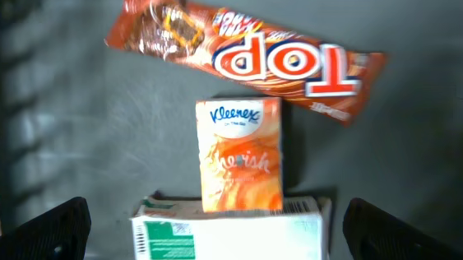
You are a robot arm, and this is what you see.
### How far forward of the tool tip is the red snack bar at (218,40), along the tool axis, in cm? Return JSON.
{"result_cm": 10.4}

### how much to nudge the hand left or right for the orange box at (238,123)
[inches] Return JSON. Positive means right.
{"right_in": 0.6}

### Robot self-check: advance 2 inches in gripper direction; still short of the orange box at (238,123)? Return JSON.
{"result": true}

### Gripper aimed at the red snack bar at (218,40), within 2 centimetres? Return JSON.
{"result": false}

